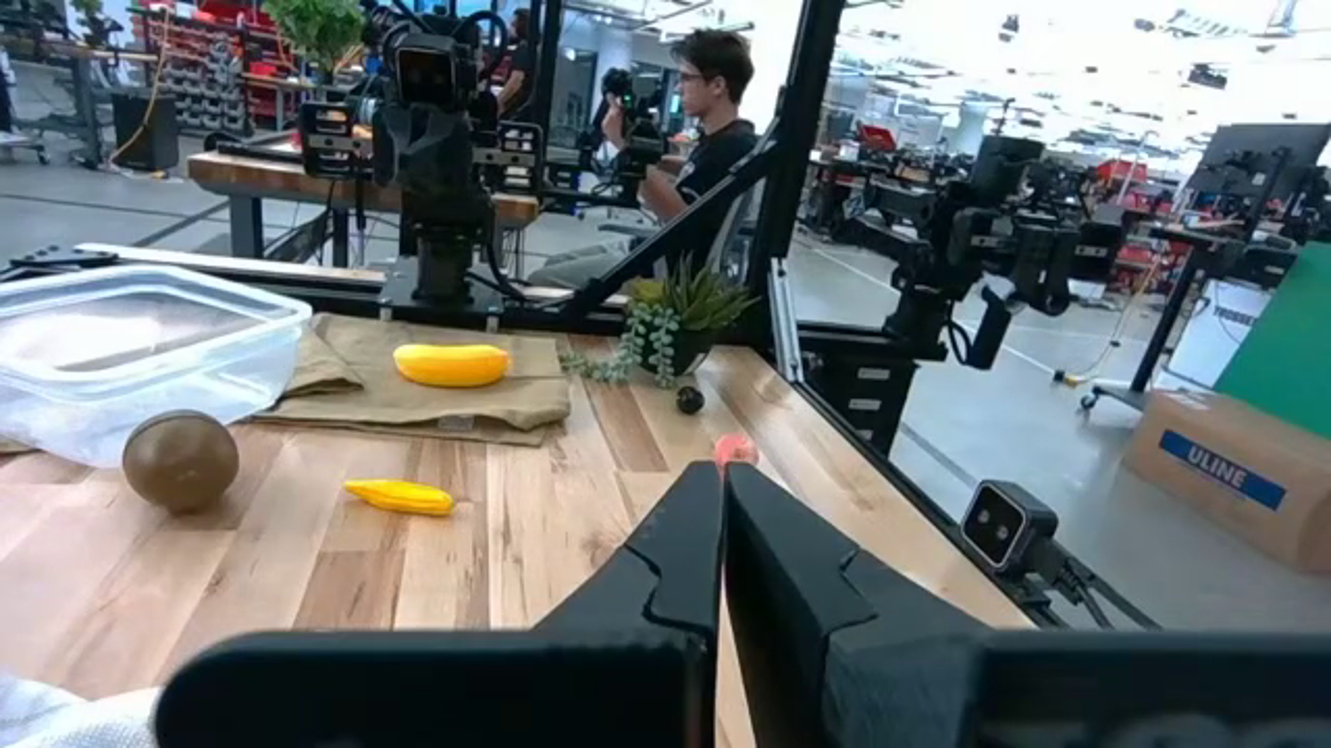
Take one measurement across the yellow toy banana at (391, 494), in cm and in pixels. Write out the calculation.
Actual size ≈ 6.5 cm
Opposite edges: (345, 489), (452, 502)
Apparent size = sqrt((452 - 345)^2 + (502 - 489)^2) = 108 px
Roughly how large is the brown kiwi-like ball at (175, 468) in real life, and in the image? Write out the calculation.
Actual size ≈ 5.2 cm
Opposite edges: (159, 503), (203, 414)
Apparent size = sqrt((203 - 159)^2 + (503 - 414)^2) = 99 px
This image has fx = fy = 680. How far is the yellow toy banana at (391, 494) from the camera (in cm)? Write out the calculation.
Distance from the camera = focal length * actual size / apparent size = 680 * 6.5 / 108 = 40.9 cm
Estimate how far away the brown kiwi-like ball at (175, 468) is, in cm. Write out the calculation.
Distance from the camera = focal length * actual size / apparent size = 680 * 5.2 / 99 = 35.7 cm
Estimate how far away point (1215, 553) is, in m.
2.47
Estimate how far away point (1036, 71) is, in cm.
406.2
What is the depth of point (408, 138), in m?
0.60
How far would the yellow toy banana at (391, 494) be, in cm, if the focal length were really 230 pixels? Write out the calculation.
Distance from the camera = focal length * actual size / apparent size = 230 * 6.5 / 108 = 13.8 cm
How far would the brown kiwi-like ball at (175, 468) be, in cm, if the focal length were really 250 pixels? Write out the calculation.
Distance from the camera = focal length * actual size / apparent size = 250 * 5.2 / 99 = 13.1 cm
